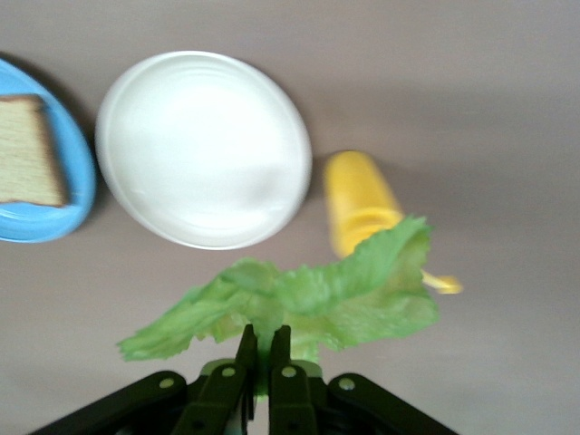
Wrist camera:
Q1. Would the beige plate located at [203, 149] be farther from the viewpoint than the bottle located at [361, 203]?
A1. yes

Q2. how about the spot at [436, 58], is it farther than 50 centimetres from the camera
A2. no

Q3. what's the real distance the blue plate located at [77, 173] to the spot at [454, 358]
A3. About 53.3 centimetres.

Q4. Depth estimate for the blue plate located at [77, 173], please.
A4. About 35.3 centimetres.

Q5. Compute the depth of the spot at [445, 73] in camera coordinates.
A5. Looks like 31.8 centimetres.

